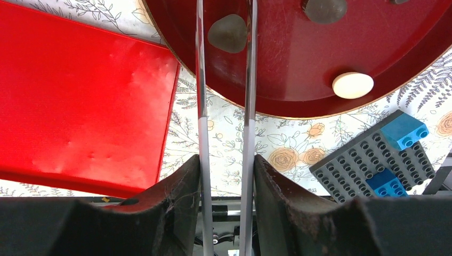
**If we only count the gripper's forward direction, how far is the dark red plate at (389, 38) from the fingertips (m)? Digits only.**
0.13

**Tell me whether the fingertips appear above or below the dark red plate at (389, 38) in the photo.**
below

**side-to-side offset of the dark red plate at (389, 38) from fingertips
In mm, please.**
right 161

